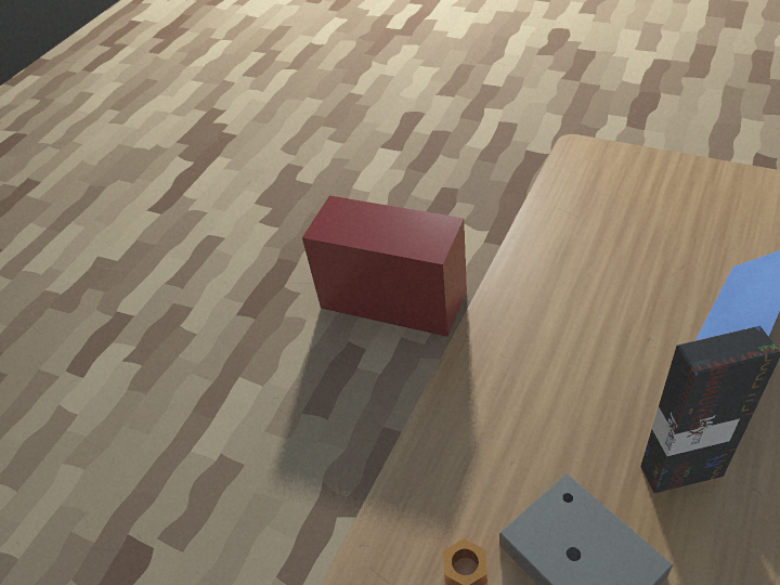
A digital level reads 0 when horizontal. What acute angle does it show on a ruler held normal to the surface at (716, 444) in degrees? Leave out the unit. 0
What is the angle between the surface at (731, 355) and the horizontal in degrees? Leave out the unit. 0
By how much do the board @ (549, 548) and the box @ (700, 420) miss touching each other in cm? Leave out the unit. 2.8
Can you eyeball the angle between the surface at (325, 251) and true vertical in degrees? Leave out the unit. 0
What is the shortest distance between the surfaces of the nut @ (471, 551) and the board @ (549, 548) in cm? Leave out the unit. 0.9
